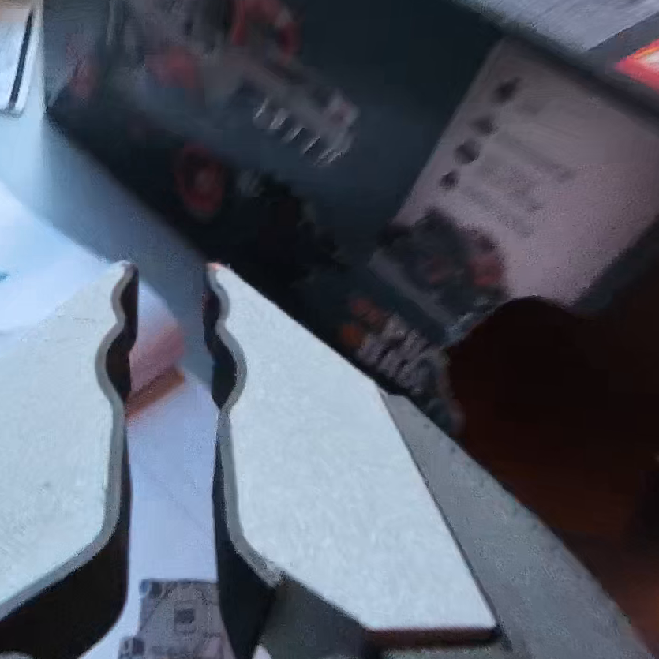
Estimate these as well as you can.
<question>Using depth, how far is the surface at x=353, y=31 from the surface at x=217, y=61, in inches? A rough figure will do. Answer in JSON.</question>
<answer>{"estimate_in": 2}</answer>
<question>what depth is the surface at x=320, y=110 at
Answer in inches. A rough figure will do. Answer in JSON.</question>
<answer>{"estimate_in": 8}</answer>
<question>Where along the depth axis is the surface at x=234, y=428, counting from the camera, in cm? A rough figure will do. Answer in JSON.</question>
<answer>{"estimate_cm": 9}</answer>
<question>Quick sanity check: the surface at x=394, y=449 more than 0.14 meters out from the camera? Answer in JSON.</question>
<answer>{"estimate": false}</answer>
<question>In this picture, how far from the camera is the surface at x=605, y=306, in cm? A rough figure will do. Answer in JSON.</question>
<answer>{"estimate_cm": 19}</answer>
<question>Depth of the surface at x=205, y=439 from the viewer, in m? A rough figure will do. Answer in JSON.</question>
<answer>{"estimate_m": 0.22}</answer>
